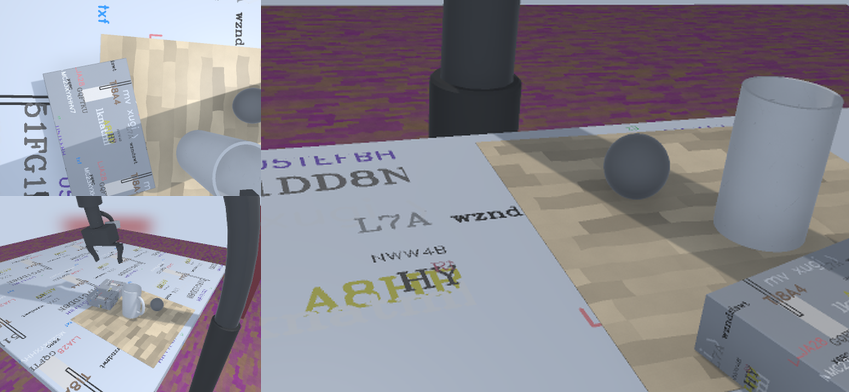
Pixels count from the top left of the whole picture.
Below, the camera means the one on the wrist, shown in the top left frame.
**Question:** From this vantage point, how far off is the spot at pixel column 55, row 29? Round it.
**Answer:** 11in.

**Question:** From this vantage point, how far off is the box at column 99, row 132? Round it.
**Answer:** 9in.

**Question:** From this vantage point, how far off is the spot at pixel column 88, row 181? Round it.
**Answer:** 9in.

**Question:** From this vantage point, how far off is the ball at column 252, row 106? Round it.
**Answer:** 9in.

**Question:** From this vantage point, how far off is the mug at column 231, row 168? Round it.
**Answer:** 9in.

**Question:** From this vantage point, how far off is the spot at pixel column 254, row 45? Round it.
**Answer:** 12in.

